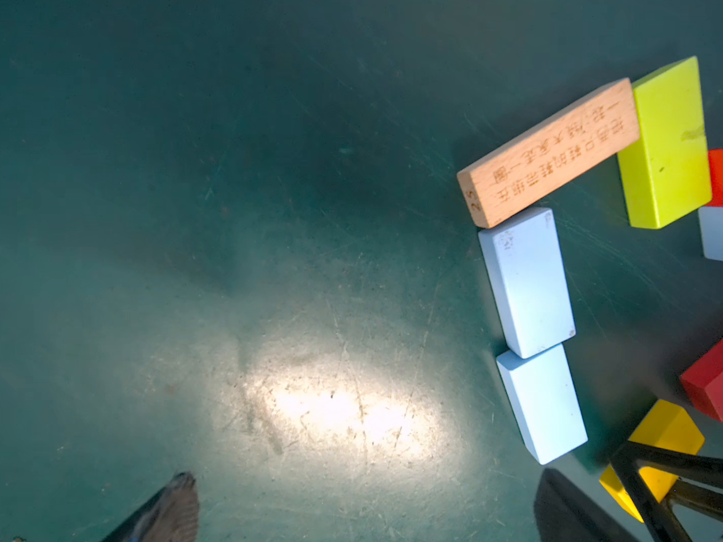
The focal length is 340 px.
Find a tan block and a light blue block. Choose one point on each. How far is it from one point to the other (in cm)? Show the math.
Tan block: at (592, 129), depth ≈ 14.0 cm
Light blue block: at (519, 245), depth ≈ 14.7 cm
Gap across the image ≈ 5.2 cm
Depth gap = 14.7 − 14.0 = 0.7 cm
Straight-line distance = √(gap across the image² + depth gap²) = √(5.2² + 0.7²) = 5.2 cm
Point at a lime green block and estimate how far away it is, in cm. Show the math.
Position in the image: (663, 165)
Edge pixels: (653, 72), (670, 222)
Apparent span = √((670 − 653)² + (222 − 72)²) = 151 px
Actual span ≈ 6.1 cm
Distance from the camera = focal length × actual span / apparent span = 340 × 6.1 / 151 = 13.7 cm
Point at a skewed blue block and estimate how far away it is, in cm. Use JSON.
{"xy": [539, 386], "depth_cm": 16.8}
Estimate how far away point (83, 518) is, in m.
0.162
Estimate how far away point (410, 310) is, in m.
0.161
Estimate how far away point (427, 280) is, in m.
0.159
